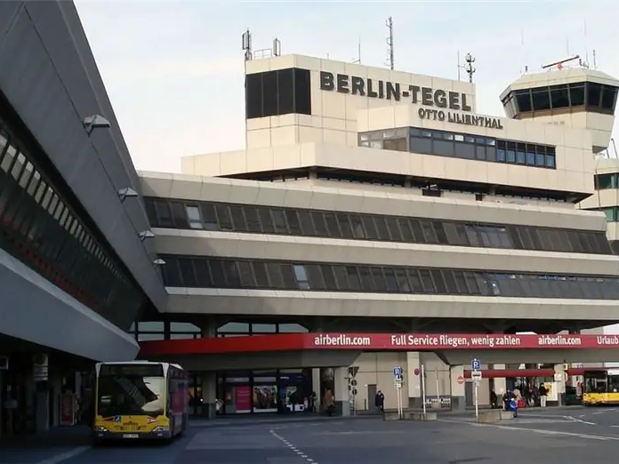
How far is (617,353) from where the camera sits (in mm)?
68188

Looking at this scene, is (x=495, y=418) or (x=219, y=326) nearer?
(x=495, y=418)

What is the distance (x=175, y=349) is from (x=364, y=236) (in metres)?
13.6

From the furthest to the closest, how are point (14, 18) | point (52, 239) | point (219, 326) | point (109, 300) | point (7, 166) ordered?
point (219, 326)
point (109, 300)
point (52, 239)
point (7, 166)
point (14, 18)

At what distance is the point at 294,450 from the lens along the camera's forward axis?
2918 centimetres

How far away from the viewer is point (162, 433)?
31.9 metres

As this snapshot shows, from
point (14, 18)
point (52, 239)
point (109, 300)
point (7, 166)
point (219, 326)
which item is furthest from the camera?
point (219, 326)

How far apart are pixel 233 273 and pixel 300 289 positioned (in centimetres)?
428

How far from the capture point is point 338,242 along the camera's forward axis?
6030 cm

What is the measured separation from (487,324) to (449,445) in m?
39.7

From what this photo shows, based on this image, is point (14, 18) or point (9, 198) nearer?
point (14, 18)

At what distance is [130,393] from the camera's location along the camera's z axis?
104ft

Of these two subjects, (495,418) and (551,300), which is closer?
(495,418)

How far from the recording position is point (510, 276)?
66.3 metres

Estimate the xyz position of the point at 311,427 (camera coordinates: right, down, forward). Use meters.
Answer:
(0.10, 9.04, 46.09)

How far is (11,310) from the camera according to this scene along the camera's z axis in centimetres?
2004

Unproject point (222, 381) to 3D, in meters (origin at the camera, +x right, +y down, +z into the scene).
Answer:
(-5.59, 9.66, 64.24)

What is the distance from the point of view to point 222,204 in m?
58.0

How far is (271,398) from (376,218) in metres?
13.9

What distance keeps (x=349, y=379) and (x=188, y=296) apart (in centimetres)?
1246

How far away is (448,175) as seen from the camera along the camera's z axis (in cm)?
6636

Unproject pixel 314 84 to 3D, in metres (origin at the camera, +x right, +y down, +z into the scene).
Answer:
(0.32, -9.66, 65.31)

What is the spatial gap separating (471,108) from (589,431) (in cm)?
3786
